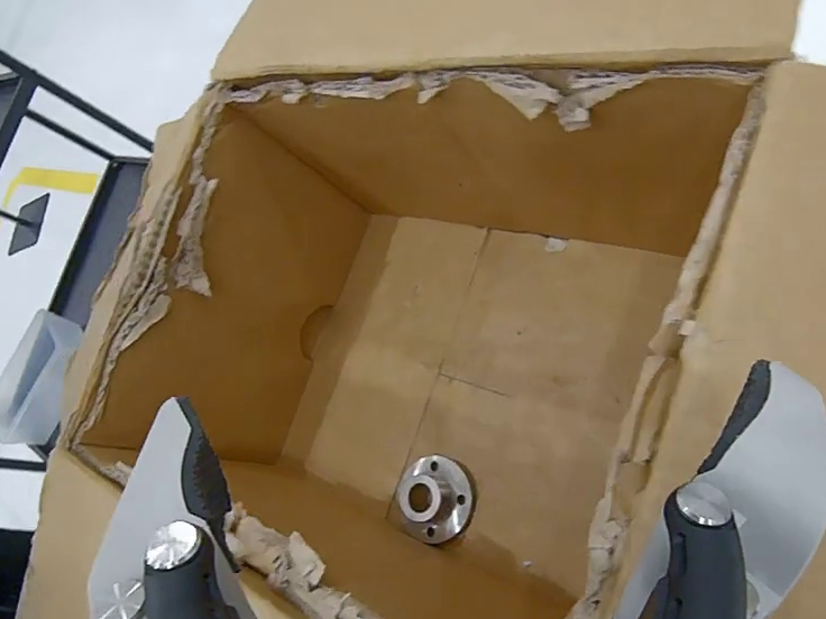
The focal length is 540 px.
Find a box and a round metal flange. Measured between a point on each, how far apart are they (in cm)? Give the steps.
Box: pixel (499, 188), depth ~ 30.3 cm
Round metal flange: pixel (436, 488), depth ~ 33.3 cm
Gap across the image ~ 18.0 cm
Depth gap = 33.3 - 30.3 = 3.0 cm
Distance = sqrt(gap across the image**2 + depth gap**2) = sqrt(18.0**2 + 3.0**2) = 18.2 cm
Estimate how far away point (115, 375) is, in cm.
30.5
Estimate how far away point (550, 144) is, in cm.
24.2
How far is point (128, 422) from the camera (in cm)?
31.8
